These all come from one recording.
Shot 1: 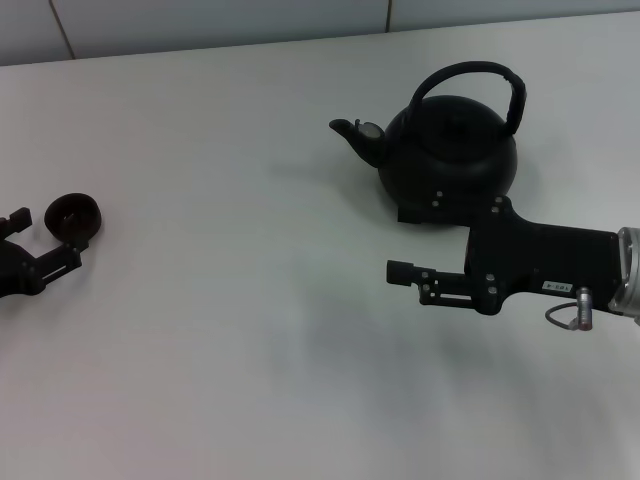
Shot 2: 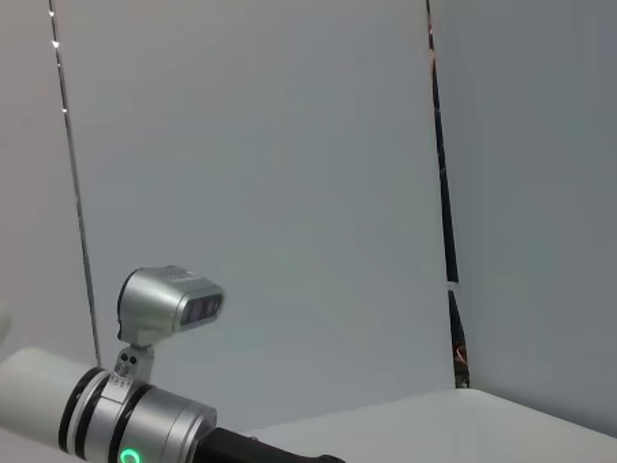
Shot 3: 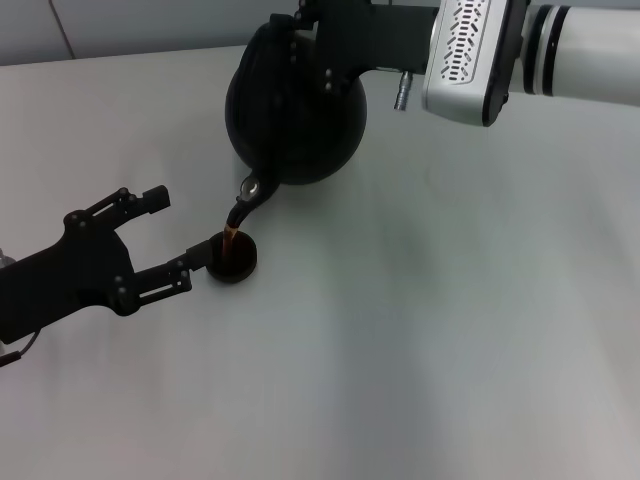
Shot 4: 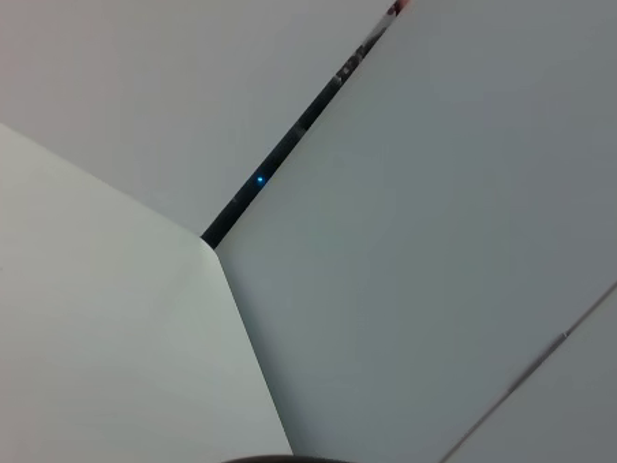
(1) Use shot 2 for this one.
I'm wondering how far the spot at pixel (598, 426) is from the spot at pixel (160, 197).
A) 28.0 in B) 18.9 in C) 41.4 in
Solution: B
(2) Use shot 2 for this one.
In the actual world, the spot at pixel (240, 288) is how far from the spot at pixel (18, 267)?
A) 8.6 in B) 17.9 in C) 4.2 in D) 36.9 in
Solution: A
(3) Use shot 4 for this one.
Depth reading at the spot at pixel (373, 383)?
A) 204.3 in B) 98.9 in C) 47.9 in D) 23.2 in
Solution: D
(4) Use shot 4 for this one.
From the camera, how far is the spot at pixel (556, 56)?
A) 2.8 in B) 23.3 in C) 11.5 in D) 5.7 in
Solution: B
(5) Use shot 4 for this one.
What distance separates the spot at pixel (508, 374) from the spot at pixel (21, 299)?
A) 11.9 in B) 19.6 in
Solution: A
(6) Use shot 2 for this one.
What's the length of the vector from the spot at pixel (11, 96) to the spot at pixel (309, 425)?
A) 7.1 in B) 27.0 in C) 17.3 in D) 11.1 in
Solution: C
